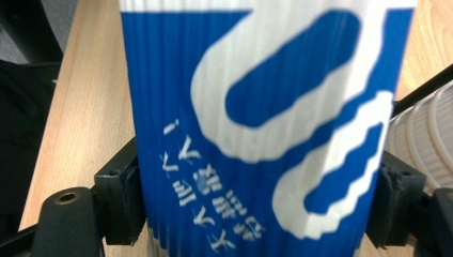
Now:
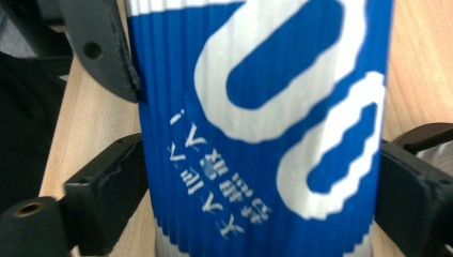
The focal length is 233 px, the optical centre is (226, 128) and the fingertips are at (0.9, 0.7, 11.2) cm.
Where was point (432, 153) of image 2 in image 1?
[391, 125]
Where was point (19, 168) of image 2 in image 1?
[15, 160]
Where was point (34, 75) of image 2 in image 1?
[29, 78]
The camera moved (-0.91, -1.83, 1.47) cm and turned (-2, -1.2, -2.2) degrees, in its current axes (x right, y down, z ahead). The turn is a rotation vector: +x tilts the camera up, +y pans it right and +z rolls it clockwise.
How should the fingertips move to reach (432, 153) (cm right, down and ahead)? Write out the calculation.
Same point in image 1: (391, 125)
Lens distortion: small
With the camera's turn undone = (391, 125) rotated by (2, 1.2, 2.2) degrees = (399, 123)
Disparity in x = 399 - 432 = -33 px
Pixels from centre = 399 - 226 = 173 px
Depth = (focal length · move right - pixels from centre · move ahead) / disparity = (233 · (-0.91) - 173 · 1.47) / (-33) = (-212.03 - 254.31) / (-33) = -466.34 / (-33) = 14.1 cm
Right of the camera ≈ 12.6 cm
Down from the camera ≈ 1.6 cm
From the fingertips = (right, down, depth) - fingertips = (12.6, 1.6, 14.1) - (0.9, 0.7, 11.2) = (11.7, 0.9, 2.9) cm
Between the fingers? no
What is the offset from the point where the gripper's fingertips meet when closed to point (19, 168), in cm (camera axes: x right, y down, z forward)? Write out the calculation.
Same point in image 1: (15, 160)
Lens distortion: small
With the camera's turn undone = (15, 160) rotated by (2, 1.2, 2.2) degrees = (24, 143)
Disparity in y = 143 - 168 = -25 px
Pixels from centre = 143 - 128 = 15 px
Depth = (focal length · move down - pixels from centre · move ahead) / disparity = (233 · (-1.83) - 15 · 1.47) / (-25) = (-426.39 - 22.05) / (-25) = -448.44 / (-25) = 17.9 cm
Right of the camera = (x - centre x) · depth / focal length = (19 - 226) · 17.9 / 233 = -15.9 cm
Down from the camera = (y - centre y) · depth / focal length = (168 - 128) · 17.9 / 233 = 3.1 cm
From the fingertips = (right, down, depth) - fingertips = (-15.9, 3.1, 17.9) - (0.9, 0.7, 11.2) = (-16.8, 2.4, 6.7) cm
Between the fingers? no
